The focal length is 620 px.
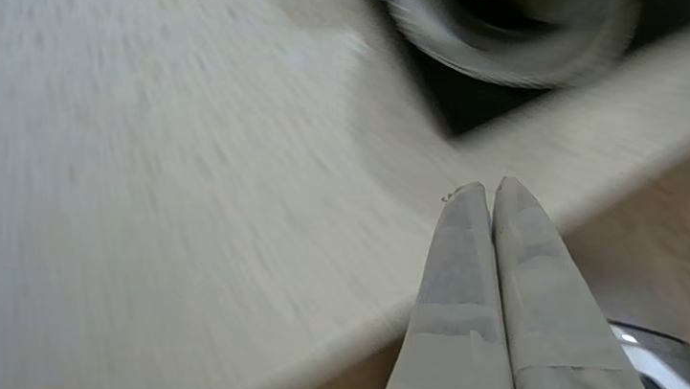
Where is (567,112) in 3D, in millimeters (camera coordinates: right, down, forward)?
(101, -37, 272)

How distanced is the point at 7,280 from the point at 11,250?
11 mm

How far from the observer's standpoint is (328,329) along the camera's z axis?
0.246 metres

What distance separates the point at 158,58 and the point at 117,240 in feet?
0.245

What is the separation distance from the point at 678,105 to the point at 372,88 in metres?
0.146

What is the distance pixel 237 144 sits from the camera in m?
0.260

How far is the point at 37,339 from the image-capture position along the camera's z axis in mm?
238

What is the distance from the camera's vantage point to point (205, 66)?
0.267 meters

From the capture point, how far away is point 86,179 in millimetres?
253

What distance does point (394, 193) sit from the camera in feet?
0.851

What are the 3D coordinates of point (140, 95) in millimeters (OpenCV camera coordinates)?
(-80, -39, 262)

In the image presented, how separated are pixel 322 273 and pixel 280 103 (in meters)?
0.072

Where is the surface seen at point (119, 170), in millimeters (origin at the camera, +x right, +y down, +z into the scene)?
(-86, -9, 254)

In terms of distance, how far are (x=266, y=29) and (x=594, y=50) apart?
5.54 inches

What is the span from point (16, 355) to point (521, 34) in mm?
230

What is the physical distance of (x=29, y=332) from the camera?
0.238m

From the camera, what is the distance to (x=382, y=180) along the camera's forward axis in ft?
0.854

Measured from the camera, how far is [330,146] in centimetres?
26.2
